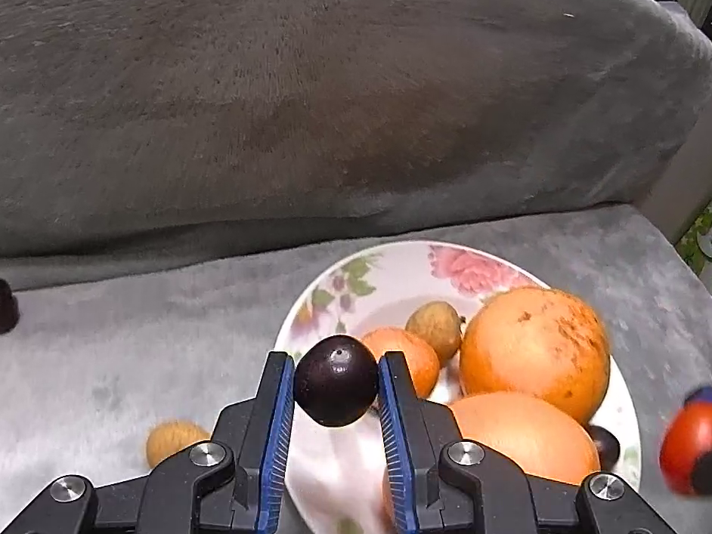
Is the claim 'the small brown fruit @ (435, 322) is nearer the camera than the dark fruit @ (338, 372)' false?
Yes.
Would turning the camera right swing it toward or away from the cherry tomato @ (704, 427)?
Toward.
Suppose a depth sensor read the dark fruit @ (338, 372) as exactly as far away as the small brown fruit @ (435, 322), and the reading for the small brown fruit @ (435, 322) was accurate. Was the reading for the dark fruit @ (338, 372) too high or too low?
Too high.
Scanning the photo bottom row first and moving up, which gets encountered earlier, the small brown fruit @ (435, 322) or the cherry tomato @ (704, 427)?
The cherry tomato.
